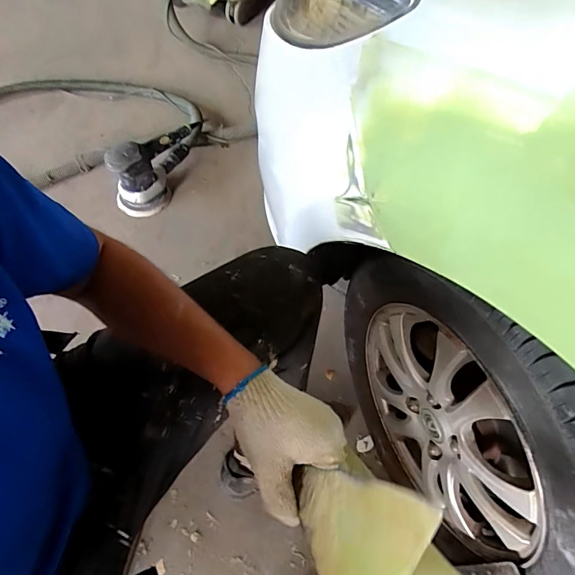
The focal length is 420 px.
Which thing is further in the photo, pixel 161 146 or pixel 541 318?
pixel 161 146

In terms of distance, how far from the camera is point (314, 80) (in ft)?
1.618

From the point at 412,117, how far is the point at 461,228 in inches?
4.03

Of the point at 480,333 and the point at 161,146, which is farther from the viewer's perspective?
the point at 161,146

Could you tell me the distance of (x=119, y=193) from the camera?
3.620ft

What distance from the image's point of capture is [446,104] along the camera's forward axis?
326mm

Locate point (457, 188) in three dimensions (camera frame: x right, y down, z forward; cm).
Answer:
(13.9, -8.1, 34.3)

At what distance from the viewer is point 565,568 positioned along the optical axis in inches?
16.66

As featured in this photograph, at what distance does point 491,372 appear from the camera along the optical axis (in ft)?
1.483

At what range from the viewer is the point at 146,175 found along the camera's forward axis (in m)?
1.077

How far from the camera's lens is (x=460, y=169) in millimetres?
335

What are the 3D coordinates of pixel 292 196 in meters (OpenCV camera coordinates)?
(0.007, -0.133, 0.611)

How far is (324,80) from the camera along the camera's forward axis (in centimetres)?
46.5

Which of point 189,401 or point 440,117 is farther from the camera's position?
point 189,401

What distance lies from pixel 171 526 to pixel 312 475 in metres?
0.543

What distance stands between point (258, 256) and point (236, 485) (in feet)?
1.507

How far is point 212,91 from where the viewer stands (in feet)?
5.069

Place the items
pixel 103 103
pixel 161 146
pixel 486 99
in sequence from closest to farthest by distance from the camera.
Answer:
pixel 486 99
pixel 161 146
pixel 103 103

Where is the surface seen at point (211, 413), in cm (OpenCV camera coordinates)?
(-8.6, 14.3, 47.6)

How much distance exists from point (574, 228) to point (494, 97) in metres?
0.106

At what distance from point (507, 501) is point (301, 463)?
30.8 centimetres

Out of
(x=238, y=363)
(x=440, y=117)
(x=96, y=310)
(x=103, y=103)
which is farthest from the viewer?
(x=103, y=103)

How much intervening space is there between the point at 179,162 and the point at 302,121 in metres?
0.721
